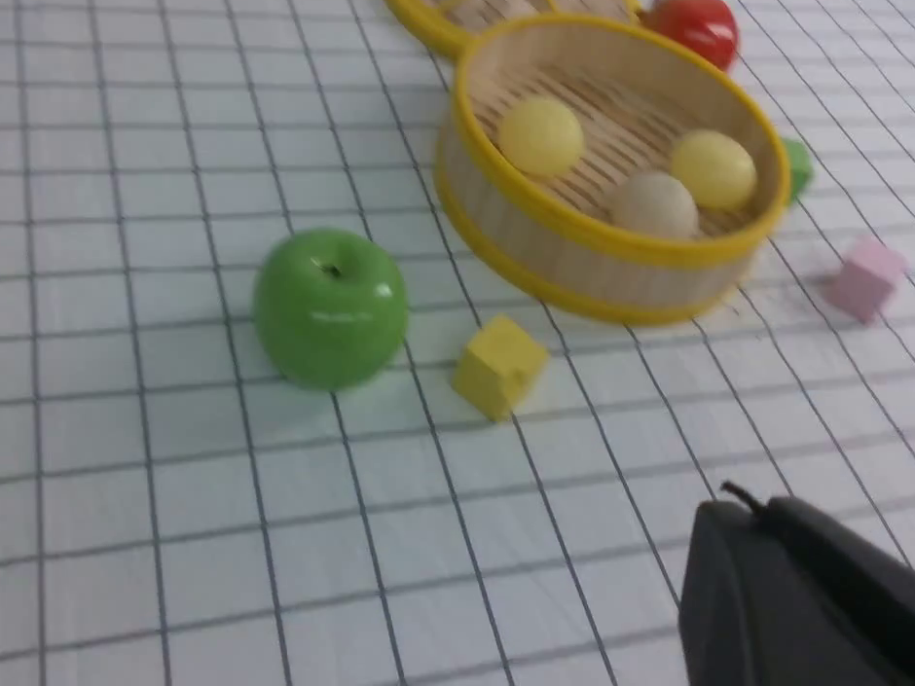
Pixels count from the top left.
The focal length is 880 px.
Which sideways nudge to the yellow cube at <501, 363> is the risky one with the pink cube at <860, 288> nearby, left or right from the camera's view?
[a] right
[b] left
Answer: a
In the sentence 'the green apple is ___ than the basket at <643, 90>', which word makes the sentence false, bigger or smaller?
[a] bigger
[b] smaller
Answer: a
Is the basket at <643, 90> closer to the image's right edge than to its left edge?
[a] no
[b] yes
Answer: b
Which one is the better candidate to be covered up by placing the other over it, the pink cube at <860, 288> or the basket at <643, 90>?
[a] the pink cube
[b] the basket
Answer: a
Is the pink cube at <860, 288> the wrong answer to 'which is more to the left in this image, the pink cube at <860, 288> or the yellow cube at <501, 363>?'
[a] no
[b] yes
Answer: b
